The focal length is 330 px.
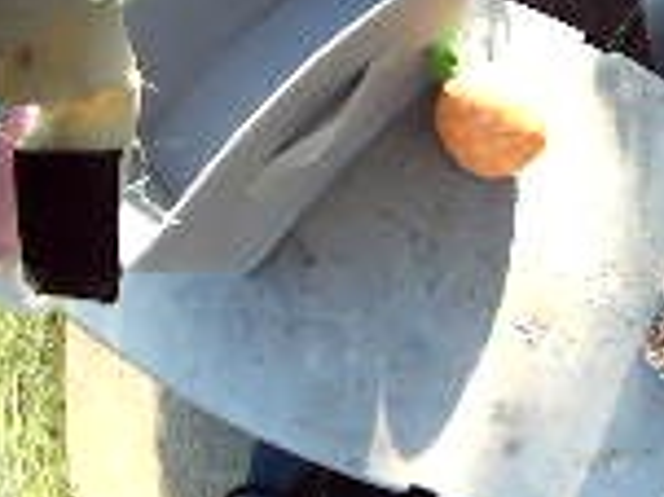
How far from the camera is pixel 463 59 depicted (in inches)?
12.79

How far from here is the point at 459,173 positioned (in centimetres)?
31.1

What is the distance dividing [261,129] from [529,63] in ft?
0.998

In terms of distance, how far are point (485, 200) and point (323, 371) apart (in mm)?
241

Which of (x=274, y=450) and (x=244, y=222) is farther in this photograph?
(x=274, y=450)

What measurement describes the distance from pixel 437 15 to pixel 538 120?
120 millimetres

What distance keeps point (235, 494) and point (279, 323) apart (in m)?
0.426

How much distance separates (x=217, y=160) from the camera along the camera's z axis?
0.195 m

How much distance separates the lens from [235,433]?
956 mm

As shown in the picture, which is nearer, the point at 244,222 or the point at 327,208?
the point at 244,222

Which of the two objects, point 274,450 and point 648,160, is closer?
point 648,160

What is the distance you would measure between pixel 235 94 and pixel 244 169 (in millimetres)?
207

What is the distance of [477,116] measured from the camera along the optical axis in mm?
236

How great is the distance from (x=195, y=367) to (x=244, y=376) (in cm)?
6.8

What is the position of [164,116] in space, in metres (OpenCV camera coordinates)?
(-0.214, -0.165, 0.401)

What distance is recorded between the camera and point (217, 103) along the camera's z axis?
383 millimetres

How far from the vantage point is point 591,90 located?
28.3cm

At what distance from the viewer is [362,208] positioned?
334 mm

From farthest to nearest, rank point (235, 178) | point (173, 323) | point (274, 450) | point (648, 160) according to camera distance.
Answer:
point (274, 450), point (173, 323), point (648, 160), point (235, 178)

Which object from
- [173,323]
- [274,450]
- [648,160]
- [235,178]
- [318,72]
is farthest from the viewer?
[274,450]

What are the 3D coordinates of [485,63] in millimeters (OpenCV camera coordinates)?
(153, -211, 318)

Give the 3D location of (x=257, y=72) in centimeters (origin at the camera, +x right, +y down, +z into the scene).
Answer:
(-9.5, -20.1, 37.4)

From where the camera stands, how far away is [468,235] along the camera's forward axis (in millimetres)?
303
